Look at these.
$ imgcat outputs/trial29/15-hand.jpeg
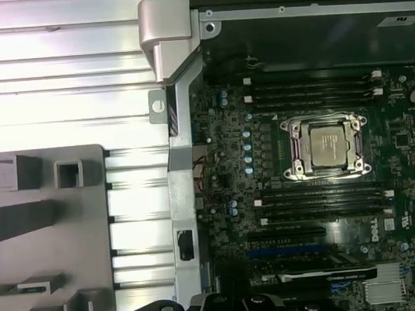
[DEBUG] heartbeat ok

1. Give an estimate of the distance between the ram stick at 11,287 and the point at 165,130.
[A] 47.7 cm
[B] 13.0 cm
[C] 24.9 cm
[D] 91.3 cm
C
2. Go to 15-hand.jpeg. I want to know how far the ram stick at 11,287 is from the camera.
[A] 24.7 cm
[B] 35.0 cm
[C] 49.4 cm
B
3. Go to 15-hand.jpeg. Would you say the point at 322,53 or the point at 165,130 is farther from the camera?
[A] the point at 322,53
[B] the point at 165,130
B
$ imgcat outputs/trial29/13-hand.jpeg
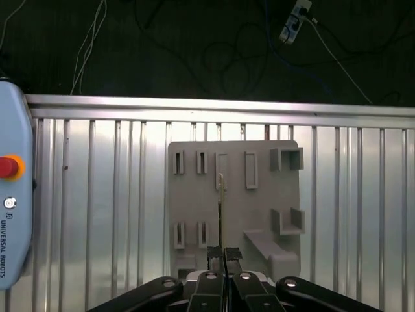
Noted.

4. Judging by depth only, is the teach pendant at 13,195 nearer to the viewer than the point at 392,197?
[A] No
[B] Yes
B
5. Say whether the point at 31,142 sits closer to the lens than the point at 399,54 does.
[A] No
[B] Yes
B
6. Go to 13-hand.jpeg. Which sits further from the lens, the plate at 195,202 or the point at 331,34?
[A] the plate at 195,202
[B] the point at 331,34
B
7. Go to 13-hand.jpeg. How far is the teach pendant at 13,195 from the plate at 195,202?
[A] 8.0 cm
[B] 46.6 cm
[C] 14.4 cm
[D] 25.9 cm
D
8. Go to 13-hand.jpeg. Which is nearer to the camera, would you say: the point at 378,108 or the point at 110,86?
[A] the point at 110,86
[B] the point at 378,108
B
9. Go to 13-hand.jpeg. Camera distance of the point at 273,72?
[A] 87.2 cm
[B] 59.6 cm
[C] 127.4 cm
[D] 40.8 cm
C
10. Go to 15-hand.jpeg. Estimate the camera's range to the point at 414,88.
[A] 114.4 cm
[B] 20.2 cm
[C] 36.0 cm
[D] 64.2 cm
C
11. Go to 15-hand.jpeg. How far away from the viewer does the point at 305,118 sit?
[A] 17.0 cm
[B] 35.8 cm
B
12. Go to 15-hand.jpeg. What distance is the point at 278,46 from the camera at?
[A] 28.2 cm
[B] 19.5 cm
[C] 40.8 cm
A
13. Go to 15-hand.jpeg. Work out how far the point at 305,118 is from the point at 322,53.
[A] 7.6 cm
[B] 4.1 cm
A
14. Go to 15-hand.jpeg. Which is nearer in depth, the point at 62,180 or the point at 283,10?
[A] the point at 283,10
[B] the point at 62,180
A
